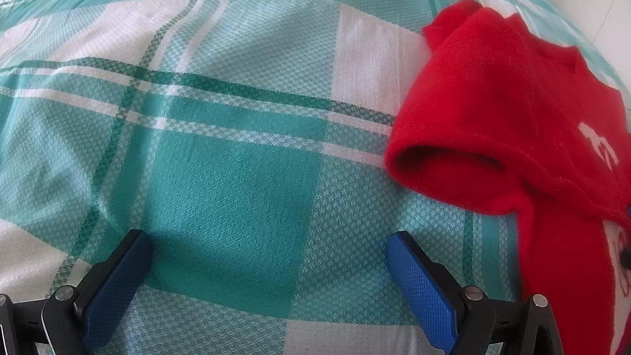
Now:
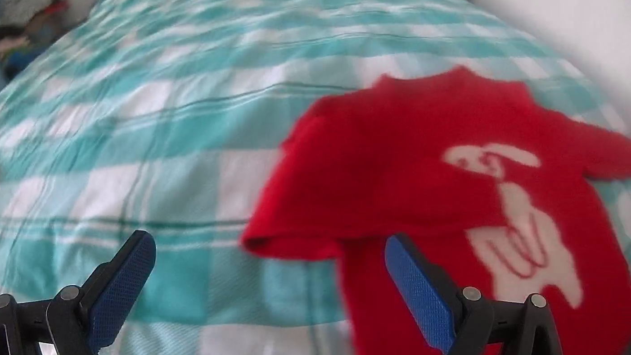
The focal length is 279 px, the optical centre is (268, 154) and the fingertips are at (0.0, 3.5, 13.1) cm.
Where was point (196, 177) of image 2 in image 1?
[294, 25]
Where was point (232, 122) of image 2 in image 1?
out of view
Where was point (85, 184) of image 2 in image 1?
[92, 19]
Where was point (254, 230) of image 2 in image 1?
[419, 130]
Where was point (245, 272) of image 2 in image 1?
[378, 220]
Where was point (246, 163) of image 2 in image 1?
[375, 32]
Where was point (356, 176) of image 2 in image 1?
[532, 103]
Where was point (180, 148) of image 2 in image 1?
out of view
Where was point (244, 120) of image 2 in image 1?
out of view
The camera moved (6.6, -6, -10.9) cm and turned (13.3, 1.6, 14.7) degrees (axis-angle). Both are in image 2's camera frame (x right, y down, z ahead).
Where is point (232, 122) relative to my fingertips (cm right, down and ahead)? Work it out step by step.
In image 1: out of view, so can't triangulate
Depth ≈ 30.4 cm
Right of the camera = (x − centre x) × depth / focal length = (232 − 268) × 30.4 / 279 = -3.9 cm
Down from the camera = (y − centre y) × depth / focal length = (122 − 154) × 30.4 / 279 = -3.5 cm
Offset = (right, down, depth) − fingertips = (-3.9, -3.5, 30.4) − (0.0, 3.5, 13.1) = (-3.9, -7.0, 17.3) cm
Would closing now pinch that exact spot? no
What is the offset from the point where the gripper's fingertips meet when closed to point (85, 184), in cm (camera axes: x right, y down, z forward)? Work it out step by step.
In image 1: (92, 19)
Lens distortion: too large to triangulate
Depth ≈ 27.7 cm
Right of the camera ≈ -21.6 cm
Down from the camera ≈ 3.5 cm
Offset = (right, down, depth) − fingertips = (-21.6, 3.5, 27.7) − (0.0, 3.5, 13.1) = (-21.6, 0.0, 14.6) cm
Would closing now pinch that exact spot? no
